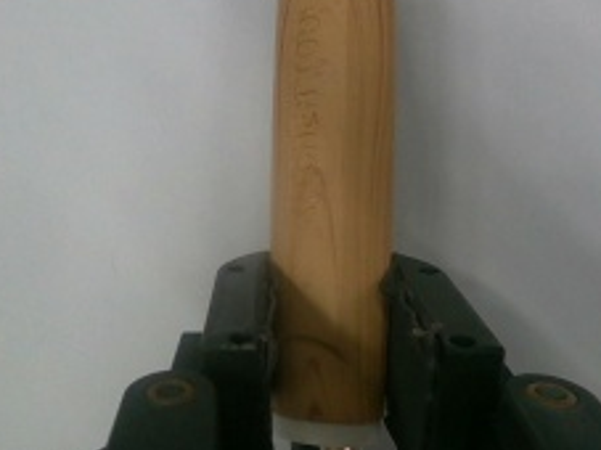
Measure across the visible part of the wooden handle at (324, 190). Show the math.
Real size ~ 1.9 cm
Opposite edges: (275, 190), (391, 192)
Apparent size = sqrt((391 - 275)**2 + (192 - 190)**2) = 116 px
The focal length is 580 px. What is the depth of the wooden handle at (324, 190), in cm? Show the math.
Depth = focal length * real size / apparent size = 580 * 1.9 / 116 = 9.5 cm
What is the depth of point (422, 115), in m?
0.125
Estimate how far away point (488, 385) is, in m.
0.074
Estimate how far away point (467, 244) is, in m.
0.122
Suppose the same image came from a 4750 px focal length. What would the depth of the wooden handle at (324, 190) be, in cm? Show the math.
Depth = focal length * real size / apparent size = 4750 * 1.9 / 116 = 77.8 cm
